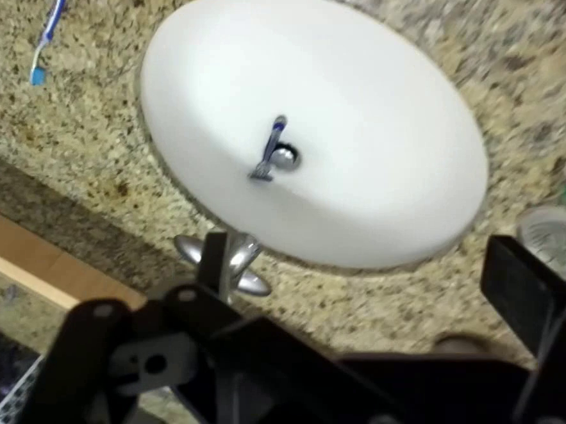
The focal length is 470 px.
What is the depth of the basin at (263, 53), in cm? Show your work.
Physical span ≈ 39.8 cm
Edges: (153, 38), (472, 219)
Span in the image = √((472 - 153)² + (219 - 38)²) = 367 px
Depth = focal length · physical span / span in the image = 470 · 39.8 / 367 = 51.0 cm
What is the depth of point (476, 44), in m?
0.403
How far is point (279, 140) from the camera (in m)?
0.535
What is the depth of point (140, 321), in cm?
11.2
